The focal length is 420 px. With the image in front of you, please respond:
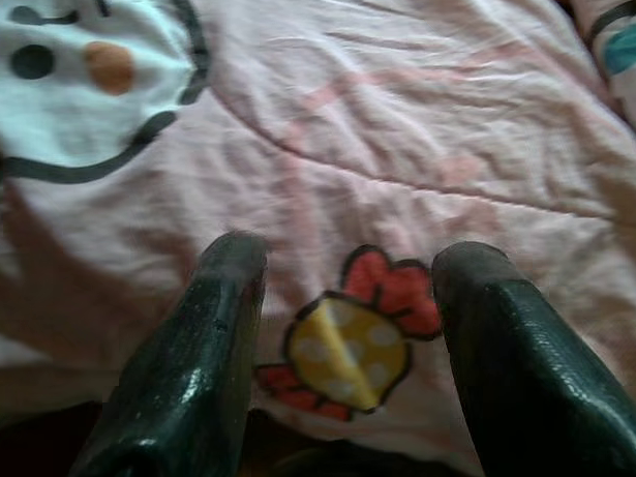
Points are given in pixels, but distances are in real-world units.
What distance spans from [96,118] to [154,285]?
0.307 feet

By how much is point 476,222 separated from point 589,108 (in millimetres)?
88

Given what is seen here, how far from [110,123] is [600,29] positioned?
27.6 centimetres

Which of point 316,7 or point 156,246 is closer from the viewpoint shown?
point 156,246

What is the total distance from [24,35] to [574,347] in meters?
0.283

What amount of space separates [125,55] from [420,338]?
0.217m

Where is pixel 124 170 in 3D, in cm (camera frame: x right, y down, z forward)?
(-9.7, -3.4, 20.6)

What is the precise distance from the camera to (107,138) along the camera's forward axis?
211 mm

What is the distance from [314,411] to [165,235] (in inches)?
4.84

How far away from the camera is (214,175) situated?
206 millimetres

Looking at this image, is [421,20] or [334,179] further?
[421,20]

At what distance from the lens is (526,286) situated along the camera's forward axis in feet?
0.234

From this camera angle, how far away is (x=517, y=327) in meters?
0.063

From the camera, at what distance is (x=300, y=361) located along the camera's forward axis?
0.208 meters

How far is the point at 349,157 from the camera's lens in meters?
0.211

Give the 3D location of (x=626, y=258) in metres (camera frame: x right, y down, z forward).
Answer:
(0.147, 0.009, 0.195)

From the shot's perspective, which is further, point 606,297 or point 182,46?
point 182,46

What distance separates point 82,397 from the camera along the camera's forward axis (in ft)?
0.813

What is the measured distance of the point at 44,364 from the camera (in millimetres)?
227

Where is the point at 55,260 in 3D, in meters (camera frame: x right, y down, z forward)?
(-0.129, 0.011, 0.201)

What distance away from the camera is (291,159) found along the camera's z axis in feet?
0.689
